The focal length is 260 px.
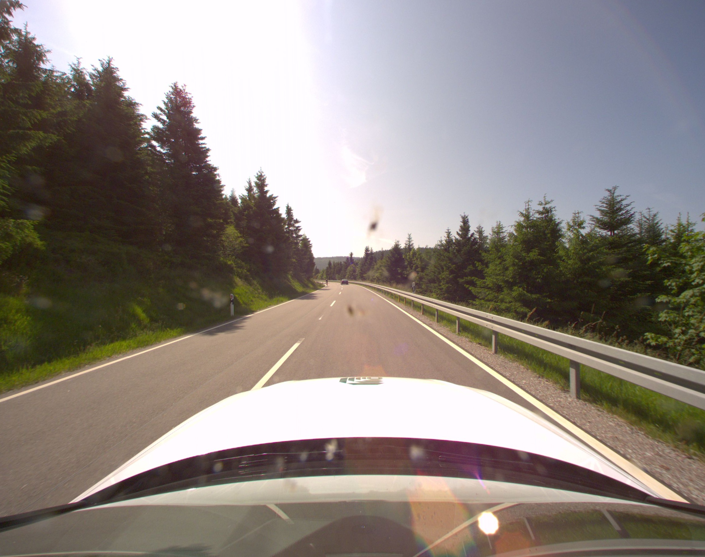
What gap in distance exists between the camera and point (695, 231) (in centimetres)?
724

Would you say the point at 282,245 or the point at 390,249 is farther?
the point at 390,249

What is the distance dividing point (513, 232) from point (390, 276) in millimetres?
35689

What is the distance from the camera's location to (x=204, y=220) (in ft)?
60.6

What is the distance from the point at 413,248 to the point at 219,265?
121ft

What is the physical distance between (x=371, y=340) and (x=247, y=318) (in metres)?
6.85

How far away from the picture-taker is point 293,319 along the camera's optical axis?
10.4 metres

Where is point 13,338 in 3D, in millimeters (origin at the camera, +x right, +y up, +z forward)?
(-7622, -1355, 5850)

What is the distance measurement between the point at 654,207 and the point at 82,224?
3303 centimetres

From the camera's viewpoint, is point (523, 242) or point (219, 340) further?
point (523, 242)

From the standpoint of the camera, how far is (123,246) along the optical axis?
43.9 ft

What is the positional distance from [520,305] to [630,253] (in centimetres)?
961

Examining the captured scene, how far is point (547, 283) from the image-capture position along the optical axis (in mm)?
14322

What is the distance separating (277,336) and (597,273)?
52.5 feet

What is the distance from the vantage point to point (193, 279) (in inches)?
614

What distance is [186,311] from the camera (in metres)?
11.9

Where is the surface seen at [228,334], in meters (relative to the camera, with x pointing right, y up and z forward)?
(-3.86, -1.71, 7.91)

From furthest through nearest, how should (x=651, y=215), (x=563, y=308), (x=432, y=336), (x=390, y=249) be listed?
1. (x=390, y=249)
2. (x=651, y=215)
3. (x=563, y=308)
4. (x=432, y=336)

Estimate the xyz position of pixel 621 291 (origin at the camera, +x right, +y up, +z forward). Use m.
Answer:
(15.07, -0.81, 15.04)

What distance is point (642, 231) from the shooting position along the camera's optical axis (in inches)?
612

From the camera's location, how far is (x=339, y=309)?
532 inches

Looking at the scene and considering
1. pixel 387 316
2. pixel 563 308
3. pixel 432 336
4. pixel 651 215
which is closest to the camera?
pixel 432 336
